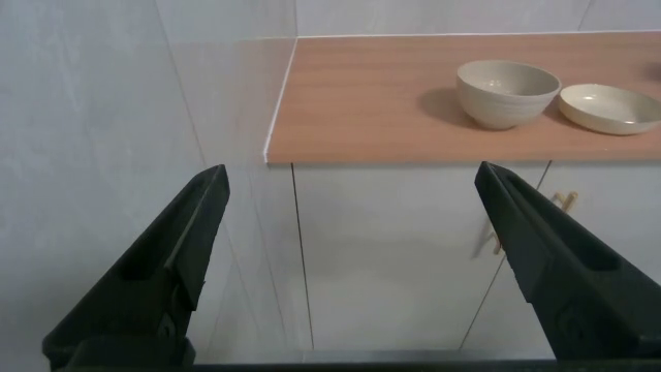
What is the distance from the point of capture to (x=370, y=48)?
83.6 centimetres

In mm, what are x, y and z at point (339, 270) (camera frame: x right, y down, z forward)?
(22, 157, 662)

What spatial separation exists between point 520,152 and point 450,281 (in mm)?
343

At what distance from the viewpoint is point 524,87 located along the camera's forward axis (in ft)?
1.786

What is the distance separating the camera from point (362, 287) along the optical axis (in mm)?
707

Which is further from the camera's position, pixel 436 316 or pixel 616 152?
pixel 436 316

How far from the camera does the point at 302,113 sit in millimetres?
530

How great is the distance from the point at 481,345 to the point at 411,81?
2.387ft

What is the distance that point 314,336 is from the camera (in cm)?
86.0

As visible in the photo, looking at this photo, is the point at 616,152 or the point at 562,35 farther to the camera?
the point at 562,35

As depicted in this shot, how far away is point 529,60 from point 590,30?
1.093ft

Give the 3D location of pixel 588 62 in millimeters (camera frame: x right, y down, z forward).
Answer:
(603, -297, 765)

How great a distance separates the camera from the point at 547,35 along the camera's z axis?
921mm

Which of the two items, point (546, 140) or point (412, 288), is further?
point (412, 288)

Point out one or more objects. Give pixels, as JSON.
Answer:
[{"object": "bowl", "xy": [508, 91]}]

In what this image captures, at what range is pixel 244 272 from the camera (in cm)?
36.6

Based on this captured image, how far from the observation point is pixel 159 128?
189mm

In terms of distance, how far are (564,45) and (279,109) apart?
788mm
